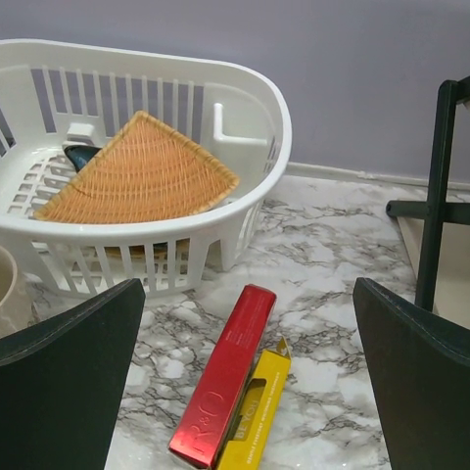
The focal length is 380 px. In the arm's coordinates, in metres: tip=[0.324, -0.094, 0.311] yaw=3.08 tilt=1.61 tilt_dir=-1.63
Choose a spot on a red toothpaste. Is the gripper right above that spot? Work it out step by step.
Red toothpaste: at (227, 387)
Going straight down, the gripper lands at: (208, 451)
Offset right in the picture ≈ 0.014 m
Offset up in the picture ≈ 0.055 m
Picture right, in the arm's axes = (cos(yaw), sin(yaw)) = (cos(3.08), sin(3.08)) = (-0.998, 0.062)
Picture up, in the arm's axes = (-sin(yaw), cos(yaw)) = (-0.062, -0.998)
Move = offset right × picture right + offset up × picture up = 0.014 × (-0.998, 0.062) + 0.055 × (-0.062, -0.998) = (-0.017, -0.054) m
New position = tip + move = (0.324, -0.094) + (-0.017, -0.054) = (0.307, -0.148) m
Length of the move = √((-0.017)² + (-0.054)²) = 0.057 m
Lined up (within 0.02 m)? 0.057 ≥ 0.02, so no
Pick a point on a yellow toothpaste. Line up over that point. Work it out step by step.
Yellow toothpaste: at (259, 403)
Going straight down, the gripper lands at: (208, 451)
Offset right in the picture ≈ 0.046 m
Offset up in the picture ≈ 0.044 m
Picture right, in the arm's axes = (cos(yaw), sin(yaw)) = (cos(3.08), sin(3.08)) = (-0.998, 0.062)
Picture up, in the arm's axes = (-sin(yaw), cos(yaw)) = (-0.062, -0.998)
Move = offset right × picture right + offset up × picture up = 0.046 × (-0.998, 0.062) + 0.044 × (-0.062, -0.998) = (-0.049, -0.041) m
New position = tip + move = (0.324, -0.094) + (-0.049, -0.041) = (0.275, -0.135) m
Length of the move = √((-0.049)² + (-0.041)²) = 0.064 m
Lined up before the move (within 0.02 m)? 0.064 ≥ 0.02, so no
